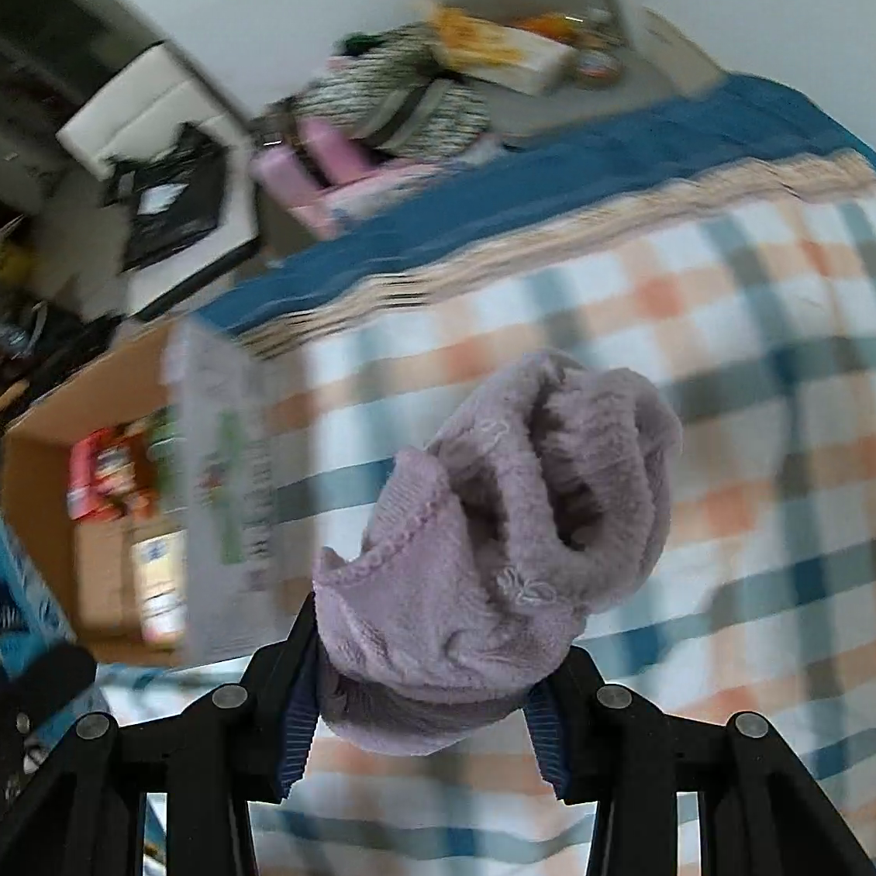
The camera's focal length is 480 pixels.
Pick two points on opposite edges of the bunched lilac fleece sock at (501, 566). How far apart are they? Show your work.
True span ~ 4.6 cm
Endpoints: (396, 459), (574, 641)
Apparent span = sqrt((574 - 396)**2 + (641 - 459)**2) = 255 px
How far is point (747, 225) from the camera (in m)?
0.240
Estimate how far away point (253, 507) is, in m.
0.331
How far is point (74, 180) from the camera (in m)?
2.498
